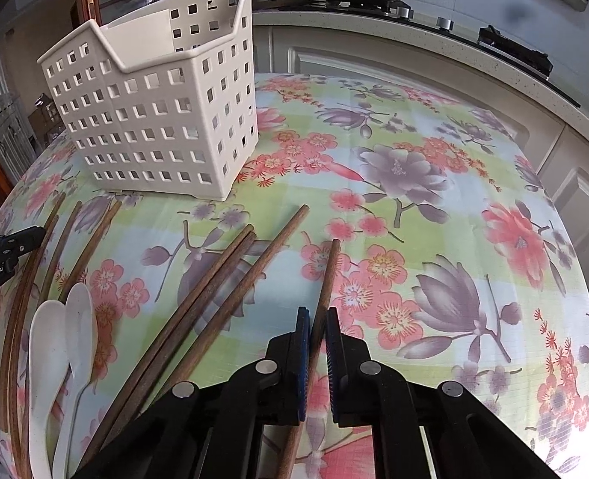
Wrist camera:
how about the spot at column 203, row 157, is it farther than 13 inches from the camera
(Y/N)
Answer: N.
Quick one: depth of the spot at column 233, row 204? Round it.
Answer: 7 inches.
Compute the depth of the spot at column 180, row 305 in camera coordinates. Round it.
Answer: 5 inches.
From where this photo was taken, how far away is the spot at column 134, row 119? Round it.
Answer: 5 inches.
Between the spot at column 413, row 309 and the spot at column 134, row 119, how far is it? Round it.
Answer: 8 inches.
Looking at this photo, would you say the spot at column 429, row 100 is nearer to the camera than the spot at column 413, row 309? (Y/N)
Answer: N.
